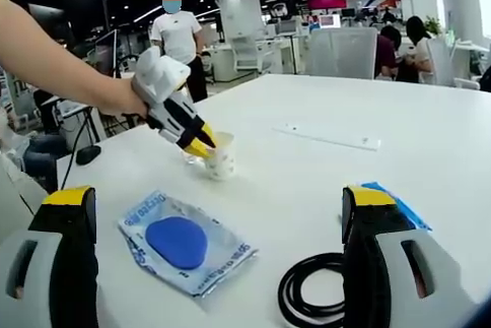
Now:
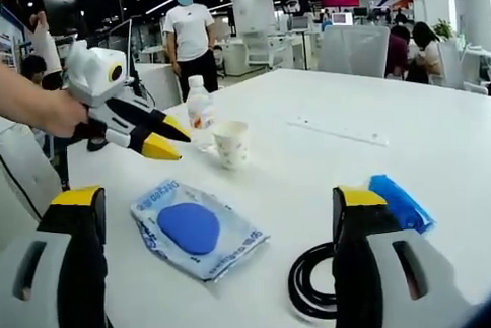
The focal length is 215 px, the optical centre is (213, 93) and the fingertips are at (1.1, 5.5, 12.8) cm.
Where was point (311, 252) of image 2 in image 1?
[302, 264]
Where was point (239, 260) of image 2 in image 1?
[227, 275]
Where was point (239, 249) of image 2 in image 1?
[227, 263]
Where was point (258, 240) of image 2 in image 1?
[246, 254]
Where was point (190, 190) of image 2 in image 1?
[177, 204]
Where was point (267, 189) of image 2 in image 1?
[254, 201]
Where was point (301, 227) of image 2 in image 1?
[291, 239]
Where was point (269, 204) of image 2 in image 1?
[256, 216]
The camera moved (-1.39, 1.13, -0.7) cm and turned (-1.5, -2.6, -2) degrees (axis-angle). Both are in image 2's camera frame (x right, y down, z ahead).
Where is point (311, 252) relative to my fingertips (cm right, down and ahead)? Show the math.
Match in image 1: (302, 264)
Lens distortion: too large to triangulate
Estimated depth ≈ 19.0 cm
Right of the camera ≈ 12.1 cm
Down from the camera ≈ 19.5 cm
From the fingertips = (right, down, depth) − fingertips = (12.1, 19.5, 19.0) − (1.1, 5.5, 12.8) = (11.0, 14.0, 6.2) cm
Would the fingertips close on that exact spot? no
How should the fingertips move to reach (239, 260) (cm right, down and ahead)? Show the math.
Match in image 1: (227, 275)
Lens distortion: too large to triangulate
Estimated depth ≈ 21.6 cm
Right of the camera ≈ 3.4 cm
Down from the camera ≈ 21.7 cm
From the fingertips = (right, down, depth) − fingertips = (3.4, 21.7, 21.6) − (1.1, 5.5, 12.8) = (2.3, 16.2, 8.8) cm
Would the fingertips close on that exact spot? no
